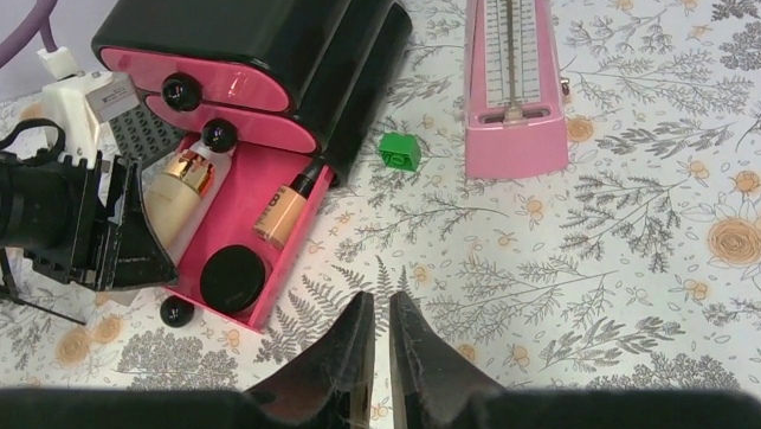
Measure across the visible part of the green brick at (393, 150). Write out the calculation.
Real size ≈ 4.0 cm
Edges: (378, 149), (421, 154)
Apparent size = √((421 - 378)² + (154 - 149)²) = 43 px
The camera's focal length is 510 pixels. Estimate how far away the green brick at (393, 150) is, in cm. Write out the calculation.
Distance from the camera = focal length · real size / apparent size = 510 · 4.0 / 43 = 47.4 cm
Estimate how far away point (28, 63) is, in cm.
66.6
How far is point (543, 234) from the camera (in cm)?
44.2
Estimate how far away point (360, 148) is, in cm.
49.4
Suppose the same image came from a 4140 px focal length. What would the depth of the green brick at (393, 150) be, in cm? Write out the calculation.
Distance from the camera = focal length · real size / apparent size = 4140 · 4.0 / 43 = 385.1 cm
